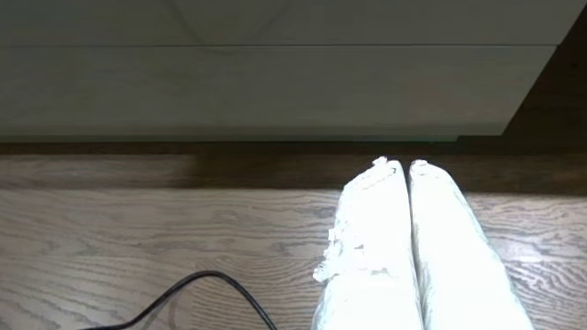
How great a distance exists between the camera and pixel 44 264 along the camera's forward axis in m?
0.904

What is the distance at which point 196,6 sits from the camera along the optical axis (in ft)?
1.782

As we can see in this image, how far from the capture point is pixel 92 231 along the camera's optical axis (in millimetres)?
912

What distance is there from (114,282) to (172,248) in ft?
0.325

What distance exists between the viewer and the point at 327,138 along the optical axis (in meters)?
0.837

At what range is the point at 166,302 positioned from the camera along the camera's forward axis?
861 millimetres

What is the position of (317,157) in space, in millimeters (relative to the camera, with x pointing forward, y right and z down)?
(907, 40, -10)

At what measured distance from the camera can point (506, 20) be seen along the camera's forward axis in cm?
52.8

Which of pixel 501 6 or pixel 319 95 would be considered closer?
pixel 501 6

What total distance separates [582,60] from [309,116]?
48.6cm

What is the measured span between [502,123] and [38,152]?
28.40 inches

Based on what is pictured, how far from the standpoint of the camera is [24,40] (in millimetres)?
618

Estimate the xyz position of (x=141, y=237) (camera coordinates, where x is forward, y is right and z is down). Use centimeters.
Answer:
(90.0, -23.1, 11.3)

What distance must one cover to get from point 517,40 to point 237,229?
0.501 metres

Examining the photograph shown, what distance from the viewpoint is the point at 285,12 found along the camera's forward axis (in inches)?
21.37

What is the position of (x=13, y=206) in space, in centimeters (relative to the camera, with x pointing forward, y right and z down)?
(94.2, -43.7, 6.8)

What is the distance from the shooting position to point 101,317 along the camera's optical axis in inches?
34.07

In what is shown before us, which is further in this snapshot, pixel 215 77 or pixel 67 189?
pixel 67 189

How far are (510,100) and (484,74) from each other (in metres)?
0.082

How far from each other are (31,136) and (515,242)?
0.735 metres
